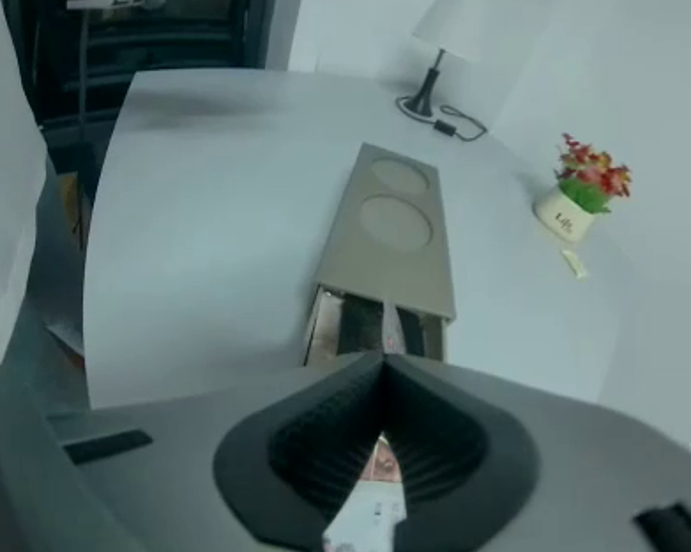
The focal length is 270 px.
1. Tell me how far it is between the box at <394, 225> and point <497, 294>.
It comes to 0.184 meters.
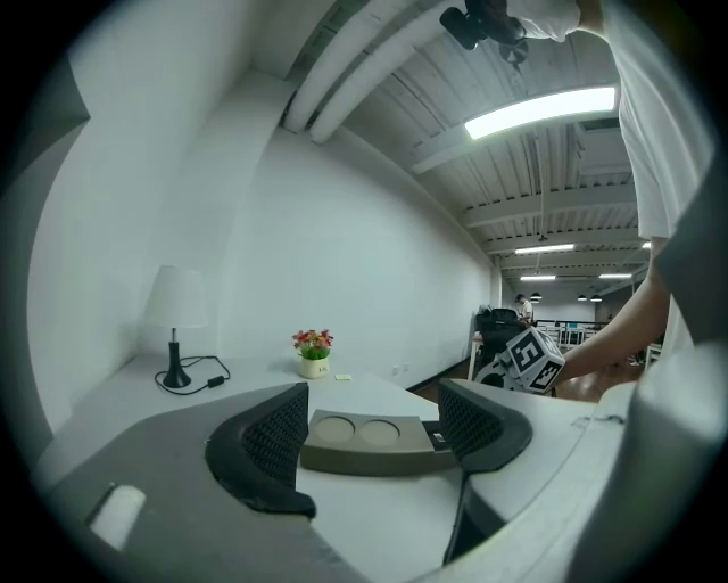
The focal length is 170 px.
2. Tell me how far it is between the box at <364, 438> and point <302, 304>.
It comes to 0.969 meters.
